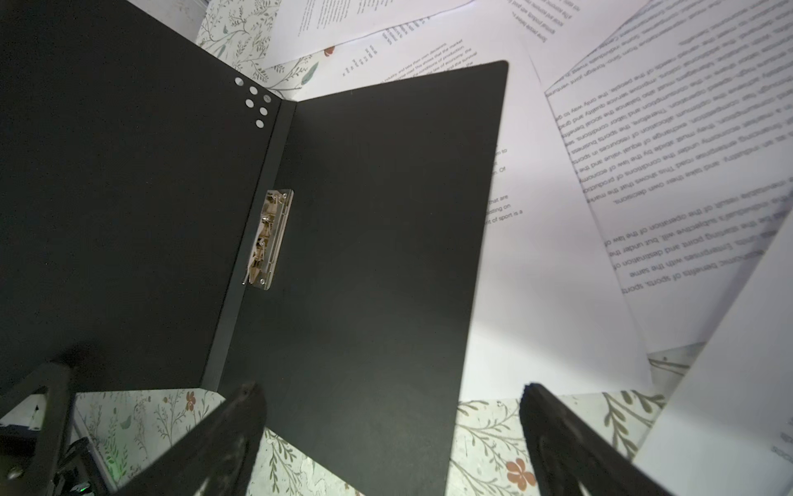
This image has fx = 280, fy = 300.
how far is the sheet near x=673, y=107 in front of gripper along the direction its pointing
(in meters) About 0.109 meters.
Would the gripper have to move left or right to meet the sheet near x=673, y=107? Right.
